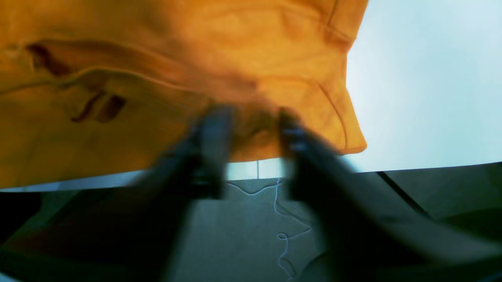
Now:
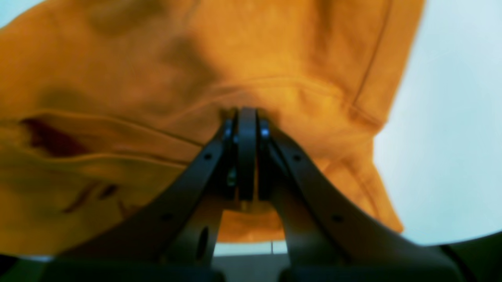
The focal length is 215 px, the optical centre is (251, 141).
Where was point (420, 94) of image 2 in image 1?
[381, 37]
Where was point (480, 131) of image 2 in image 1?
[430, 72]
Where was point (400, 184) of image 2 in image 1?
[365, 117]
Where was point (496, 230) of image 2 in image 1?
[446, 162]
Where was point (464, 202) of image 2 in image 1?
[418, 135]
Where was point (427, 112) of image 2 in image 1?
[387, 52]
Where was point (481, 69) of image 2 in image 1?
[431, 16]
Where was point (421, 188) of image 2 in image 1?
[383, 122]
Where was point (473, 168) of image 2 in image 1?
[425, 104]
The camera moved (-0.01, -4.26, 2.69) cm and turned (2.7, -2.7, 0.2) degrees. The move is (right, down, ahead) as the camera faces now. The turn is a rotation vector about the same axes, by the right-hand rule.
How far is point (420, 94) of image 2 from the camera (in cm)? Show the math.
In image 1: (381, 37)
Lens distortion: small
Without the rotation = (381, 37) rotated by (-2.7, 2.7, -0.2) degrees = (392, 46)
Disparity in y = 46 - 94 = -48 px
Pixels from centre = 46 - 141 = -95 px
Depth = (focal length · move down - pixels from centre · move ahead) / disparity = (215 · (-4.26) - (-95) · 2.69) / (-48) = (-915.9 - (-255.55)) / (-48) = -660.35 / (-48) = 13.8 cm
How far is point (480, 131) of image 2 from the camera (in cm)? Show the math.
In image 1: (430, 72)
Lens distortion: small
Without the rotation = (430, 72) rotated by (-2.7, 2.7, -0.2) degrees = (445, 80)
Disparity in y = 80 - 131 = -51 px
Pixels from centre = 80 - 141 = -61 px
Depth = (focal length · move down - pixels from centre · move ahead) / disparity = (215 · (-4.26) - (-61) · 2.69) / (-51) = (-915.9 - (-164.09)) / (-51) = -751.81 / (-51) = 14.7 cm
